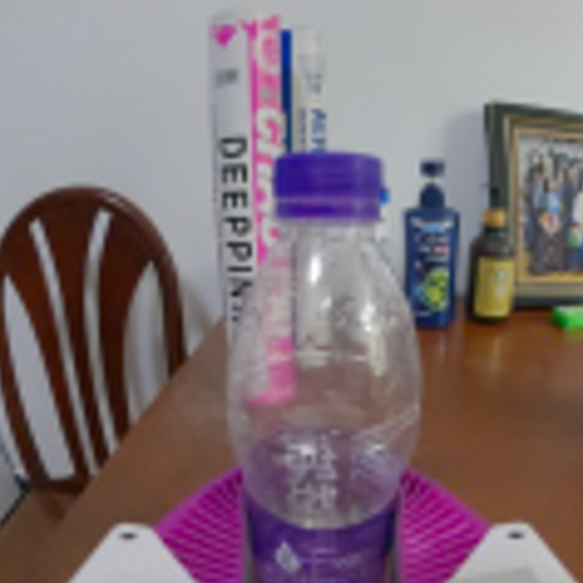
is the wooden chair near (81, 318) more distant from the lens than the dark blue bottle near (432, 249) Yes.
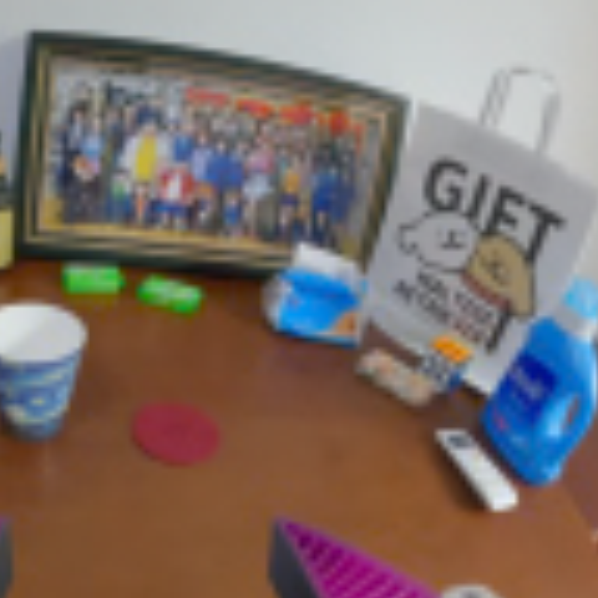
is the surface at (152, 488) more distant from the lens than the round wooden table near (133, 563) Yes.
